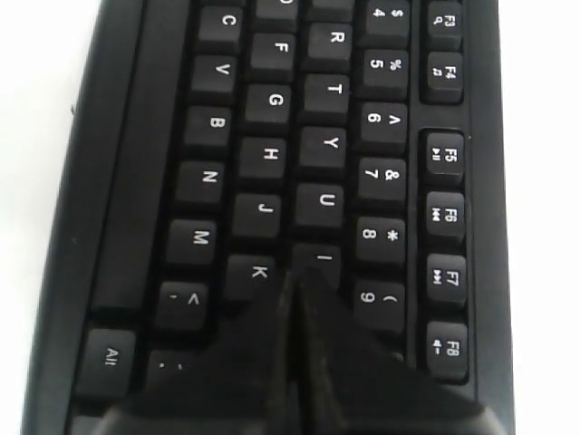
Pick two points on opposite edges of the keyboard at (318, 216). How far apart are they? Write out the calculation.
Physical size ≈ 14.4 cm
Endpoints: (56, 217), (504, 216)
Apparent size = √((504 - 56)² + (217 - 216)²) = 448 px
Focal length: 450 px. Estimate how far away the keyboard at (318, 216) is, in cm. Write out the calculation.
Distance = focal length × physical size / apparent size = 450 × 14.4 / 448 = 14.5 cm
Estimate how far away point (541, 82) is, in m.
0.17
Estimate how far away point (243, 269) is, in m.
0.14
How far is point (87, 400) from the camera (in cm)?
13.0
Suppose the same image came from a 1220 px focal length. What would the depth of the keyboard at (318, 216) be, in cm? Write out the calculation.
Distance = focal length × physical size / apparent size = 1220 × 14.4 / 448 = 39.2 cm
